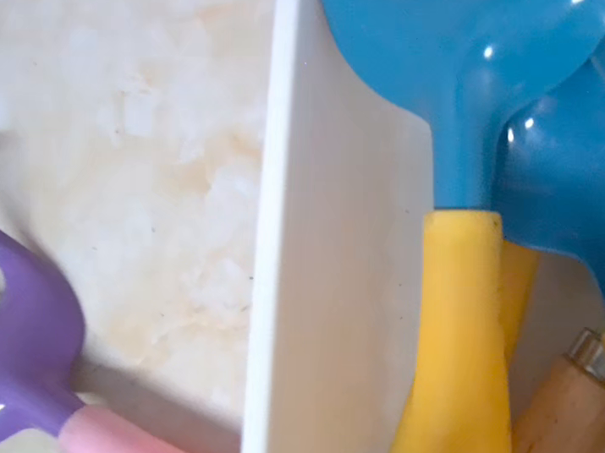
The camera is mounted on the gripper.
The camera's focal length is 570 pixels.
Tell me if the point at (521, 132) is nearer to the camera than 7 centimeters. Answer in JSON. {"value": false}
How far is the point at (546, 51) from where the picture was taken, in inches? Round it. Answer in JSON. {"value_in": 4}
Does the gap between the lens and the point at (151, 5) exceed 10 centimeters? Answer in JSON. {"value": true}
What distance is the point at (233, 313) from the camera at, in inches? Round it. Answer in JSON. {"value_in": 8}
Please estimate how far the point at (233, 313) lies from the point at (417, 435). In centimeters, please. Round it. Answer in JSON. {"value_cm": 10}
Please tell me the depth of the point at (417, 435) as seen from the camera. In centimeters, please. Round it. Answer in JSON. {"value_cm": 12}
